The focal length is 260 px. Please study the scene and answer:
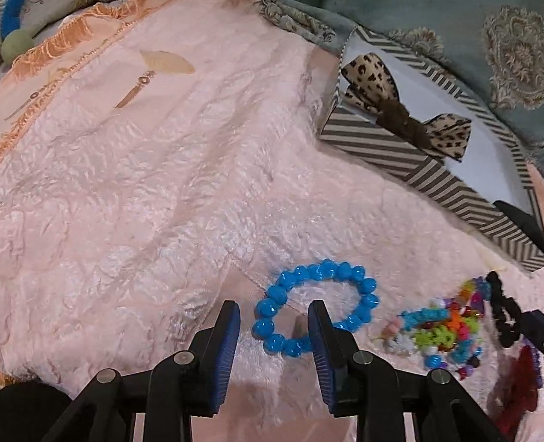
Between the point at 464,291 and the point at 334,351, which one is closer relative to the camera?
the point at 334,351

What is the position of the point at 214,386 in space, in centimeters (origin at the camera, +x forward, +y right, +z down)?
(6.4, -1.7, 4.8)

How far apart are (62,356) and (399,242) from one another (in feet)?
0.704

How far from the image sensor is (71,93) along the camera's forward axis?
0.530ft

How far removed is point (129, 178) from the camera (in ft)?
0.443

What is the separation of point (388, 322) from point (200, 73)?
249mm

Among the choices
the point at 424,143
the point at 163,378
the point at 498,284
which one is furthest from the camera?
the point at 424,143

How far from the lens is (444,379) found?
57 mm

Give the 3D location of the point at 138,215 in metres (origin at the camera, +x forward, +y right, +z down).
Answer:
(0.124, -0.069, -0.004)

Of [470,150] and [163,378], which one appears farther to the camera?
[470,150]

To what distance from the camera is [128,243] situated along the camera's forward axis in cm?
11.7

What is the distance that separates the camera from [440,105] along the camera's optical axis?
0.938 feet

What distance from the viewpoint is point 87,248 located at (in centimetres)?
11.0

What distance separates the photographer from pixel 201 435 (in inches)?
3.48

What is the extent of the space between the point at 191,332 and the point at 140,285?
33 millimetres

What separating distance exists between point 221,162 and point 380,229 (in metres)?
0.109

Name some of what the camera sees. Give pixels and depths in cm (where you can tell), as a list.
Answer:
- blue bead bracelet (319, 270)
- pink cloth (104, 193): 12.6 cm

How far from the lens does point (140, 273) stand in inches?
4.40
